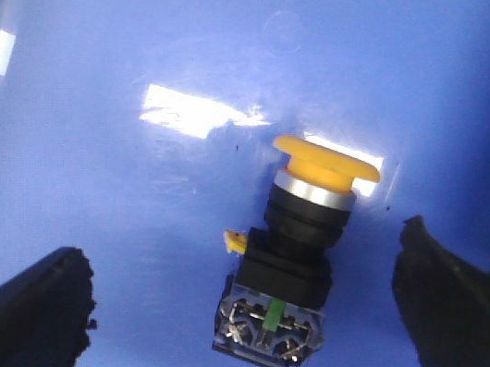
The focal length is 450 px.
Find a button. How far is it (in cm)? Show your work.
Position in the image: (293, 253)
Opposite edges: (248, 362), (322, 148)
Size in the image = sqrt((322 - 248)**2 + (362 - 148)**2) = 226 px
Real size ~ 8.1 cm
Depth = focal length * real size / size in the image = 450 * 8.1 / 226 = 16.1 cm
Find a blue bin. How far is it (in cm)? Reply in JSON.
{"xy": [113, 190], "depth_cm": 18.5}
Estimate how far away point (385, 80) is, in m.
0.174
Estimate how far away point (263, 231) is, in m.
0.182
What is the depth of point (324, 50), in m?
0.175
